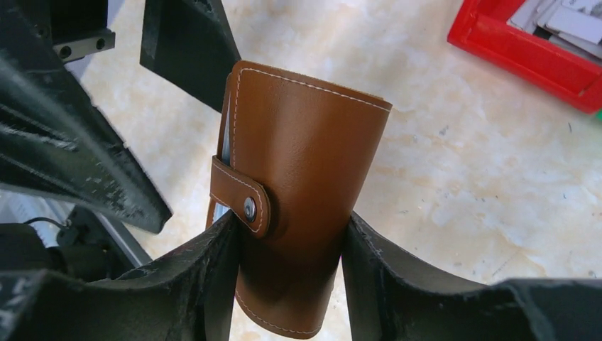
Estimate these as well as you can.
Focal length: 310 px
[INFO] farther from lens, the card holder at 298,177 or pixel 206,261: card holder at 298,177
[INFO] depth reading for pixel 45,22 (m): 0.117
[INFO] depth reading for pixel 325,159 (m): 0.106
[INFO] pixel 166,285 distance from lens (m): 0.062
